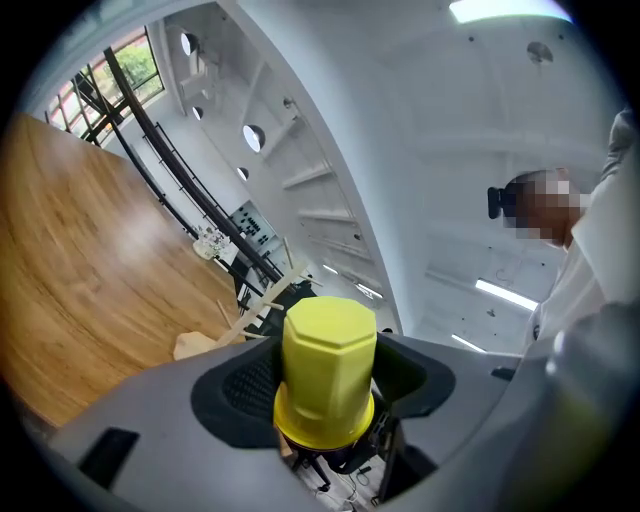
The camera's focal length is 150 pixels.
Operator: What's the camera depth reading for the mug tree at (x=257, y=307)?
A: 0.63 m
B: 1.33 m
C: 2.80 m
D: 0.30 m
Robot: D
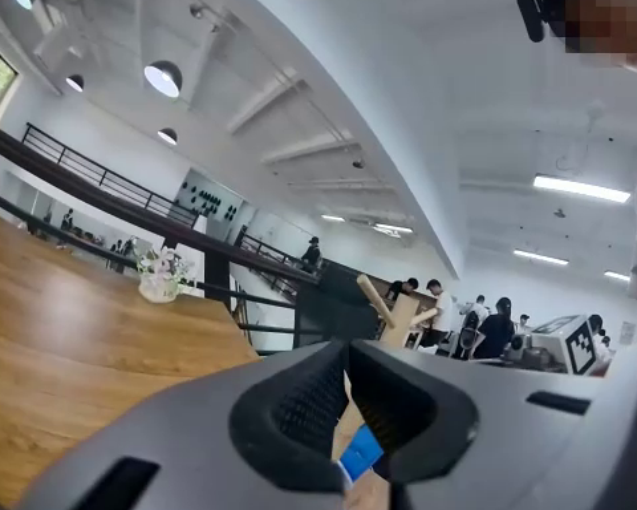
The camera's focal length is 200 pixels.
Operator: What's the camera depth reading for point (x=216, y=128)?
A: 0.87 m
B: 5.20 m
C: 2.86 m
D: 1.57 m
Robot: B
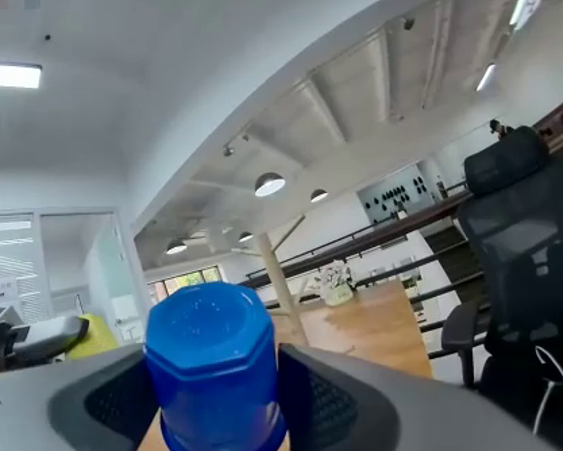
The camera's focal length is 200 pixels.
Operator: What's the camera depth reading for point (x=62, y=143)?
A: 2.56 m
B: 1.66 m
C: 3.94 m
D: 1.08 m
Robot: B
